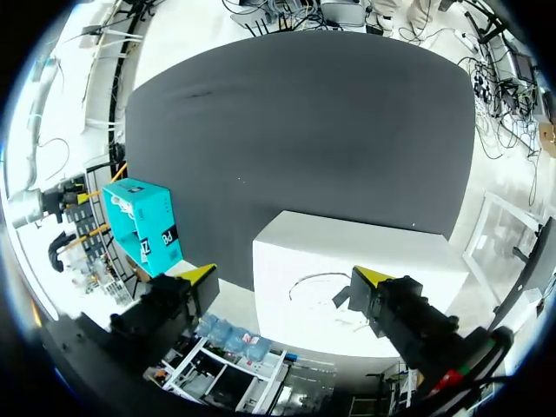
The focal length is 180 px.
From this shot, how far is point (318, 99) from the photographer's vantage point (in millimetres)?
302

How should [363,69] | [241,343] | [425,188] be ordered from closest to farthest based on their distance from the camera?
[363,69] → [425,188] → [241,343]

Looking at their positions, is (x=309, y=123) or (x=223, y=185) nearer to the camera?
(x=309, y=123)

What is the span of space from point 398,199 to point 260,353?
99.43 inches

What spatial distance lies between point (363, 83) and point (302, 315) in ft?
1.532

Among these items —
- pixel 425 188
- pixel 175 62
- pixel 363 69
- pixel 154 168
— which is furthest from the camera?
pixel 154 168

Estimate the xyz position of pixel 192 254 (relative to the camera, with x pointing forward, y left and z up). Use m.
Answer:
(0.584, 0.334, -0.191)

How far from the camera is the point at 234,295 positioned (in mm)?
1849

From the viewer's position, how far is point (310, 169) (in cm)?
35.3

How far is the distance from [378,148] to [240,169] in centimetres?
29.5

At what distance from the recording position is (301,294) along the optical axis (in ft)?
1.142

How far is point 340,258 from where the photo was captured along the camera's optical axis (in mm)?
236

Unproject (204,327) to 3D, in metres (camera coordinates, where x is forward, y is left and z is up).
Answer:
(2.005, 1.162, -1.827)

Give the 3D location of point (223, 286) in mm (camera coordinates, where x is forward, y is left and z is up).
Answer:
(1856, 697, -961)

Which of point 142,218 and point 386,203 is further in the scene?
point 142,218

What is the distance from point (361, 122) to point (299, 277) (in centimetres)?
29.0

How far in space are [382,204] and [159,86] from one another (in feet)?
2.406

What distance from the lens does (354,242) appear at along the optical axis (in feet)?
0.903

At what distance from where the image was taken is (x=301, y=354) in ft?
6.300

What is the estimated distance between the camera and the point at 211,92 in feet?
1.194

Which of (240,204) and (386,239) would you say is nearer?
(386,239)

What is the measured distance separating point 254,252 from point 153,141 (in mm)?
540

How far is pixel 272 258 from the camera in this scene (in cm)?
27.0
